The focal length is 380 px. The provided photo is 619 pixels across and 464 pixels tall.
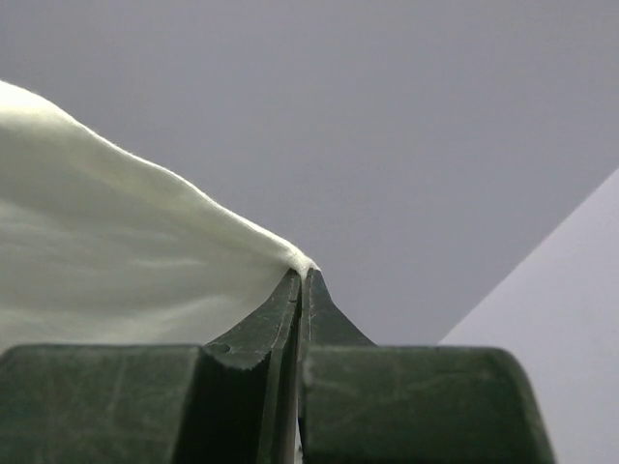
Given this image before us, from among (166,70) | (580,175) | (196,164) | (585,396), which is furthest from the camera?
(196,164)

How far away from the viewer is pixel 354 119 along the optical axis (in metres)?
0.571

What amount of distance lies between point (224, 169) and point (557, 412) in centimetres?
56.4

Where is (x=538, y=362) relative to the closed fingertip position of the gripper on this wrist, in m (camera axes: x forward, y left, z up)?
(0.315, -0.278, -0.146)

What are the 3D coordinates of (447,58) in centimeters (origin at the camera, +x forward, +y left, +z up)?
(51.9, -17.9, 23.6)

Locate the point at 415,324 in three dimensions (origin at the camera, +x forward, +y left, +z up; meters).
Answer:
(0.675, -0.175, -0.168)

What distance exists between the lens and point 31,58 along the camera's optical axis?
62.7 centimetres

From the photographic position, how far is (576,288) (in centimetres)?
48.3

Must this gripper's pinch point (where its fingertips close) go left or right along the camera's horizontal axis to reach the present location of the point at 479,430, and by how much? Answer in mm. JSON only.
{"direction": "right", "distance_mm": 18}

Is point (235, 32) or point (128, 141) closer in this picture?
point (235, 32)

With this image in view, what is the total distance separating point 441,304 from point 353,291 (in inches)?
6.00

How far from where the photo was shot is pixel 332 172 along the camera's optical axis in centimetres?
60.8

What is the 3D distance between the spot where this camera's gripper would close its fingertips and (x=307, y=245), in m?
0.517

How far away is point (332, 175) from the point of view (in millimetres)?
610

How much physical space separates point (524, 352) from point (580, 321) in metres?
0.078

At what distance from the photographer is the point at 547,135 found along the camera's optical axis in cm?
52.8

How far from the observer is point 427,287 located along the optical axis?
25.43 inches

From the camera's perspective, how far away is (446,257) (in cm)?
62.0

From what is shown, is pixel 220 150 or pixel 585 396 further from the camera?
pixel 220 150

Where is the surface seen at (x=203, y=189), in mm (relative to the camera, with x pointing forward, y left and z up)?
(662, 197, 69)

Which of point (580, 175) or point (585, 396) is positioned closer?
point (585, 396)

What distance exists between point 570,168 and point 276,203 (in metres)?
0.446

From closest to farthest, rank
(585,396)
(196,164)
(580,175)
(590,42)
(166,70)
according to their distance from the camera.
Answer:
1. (585,396)
2. (590,42)
3. (580,175)
4. (166,70)
5. (196,164)

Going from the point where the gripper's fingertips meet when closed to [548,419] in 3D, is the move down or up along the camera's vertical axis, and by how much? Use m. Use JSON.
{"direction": "down", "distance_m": 0.189}

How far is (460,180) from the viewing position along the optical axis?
0.573 metres

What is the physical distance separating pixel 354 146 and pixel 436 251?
0.217 metres

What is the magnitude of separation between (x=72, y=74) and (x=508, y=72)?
678 mm
